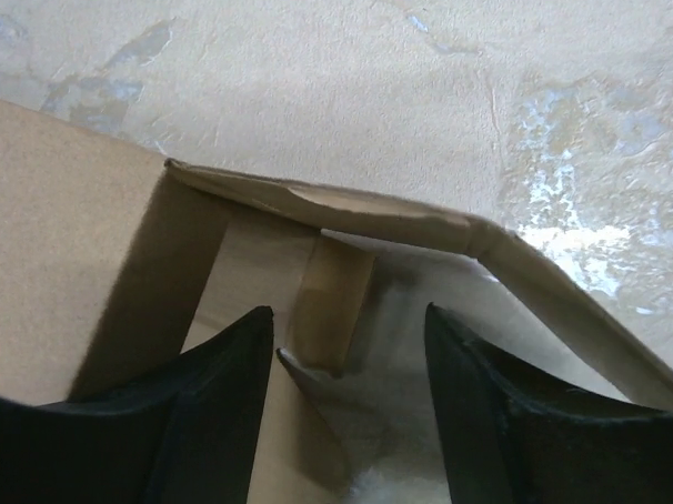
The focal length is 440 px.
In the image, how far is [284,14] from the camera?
18.0cm

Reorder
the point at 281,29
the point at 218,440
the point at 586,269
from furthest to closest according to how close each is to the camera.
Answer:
the point at 281,29 > the point at 586,269 > the point at 218,440

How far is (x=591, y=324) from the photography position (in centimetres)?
13.7

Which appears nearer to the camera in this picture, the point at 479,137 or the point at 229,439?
the point at 229,439

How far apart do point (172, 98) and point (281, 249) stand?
0.083 m

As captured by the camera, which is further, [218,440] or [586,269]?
[586,269]

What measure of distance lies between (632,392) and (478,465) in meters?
0.084

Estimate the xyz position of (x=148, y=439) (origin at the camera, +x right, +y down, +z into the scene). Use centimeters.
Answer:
(-2.6, 2.6, 6.0)

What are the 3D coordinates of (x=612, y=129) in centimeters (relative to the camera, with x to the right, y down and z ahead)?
(9.6, -4.3, 14.9)

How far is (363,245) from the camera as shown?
163 millimetres

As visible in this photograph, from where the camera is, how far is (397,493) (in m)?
0.152

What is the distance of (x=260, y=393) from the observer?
0.422 feet

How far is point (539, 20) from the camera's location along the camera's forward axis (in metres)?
0.158

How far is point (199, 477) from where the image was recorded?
3.10 inches

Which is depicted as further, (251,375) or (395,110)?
(395,110)

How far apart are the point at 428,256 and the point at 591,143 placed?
69 millimetres

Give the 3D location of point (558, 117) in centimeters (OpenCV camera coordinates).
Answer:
(7.9, -4.8, 15.3)

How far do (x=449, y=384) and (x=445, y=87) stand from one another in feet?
0.360

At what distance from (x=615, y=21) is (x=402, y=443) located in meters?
0.168

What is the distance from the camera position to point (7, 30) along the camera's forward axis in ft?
0.688

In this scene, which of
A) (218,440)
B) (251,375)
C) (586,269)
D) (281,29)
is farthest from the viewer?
(281,29)

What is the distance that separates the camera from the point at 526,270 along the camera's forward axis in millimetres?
143

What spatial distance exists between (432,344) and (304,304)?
0.051 metres
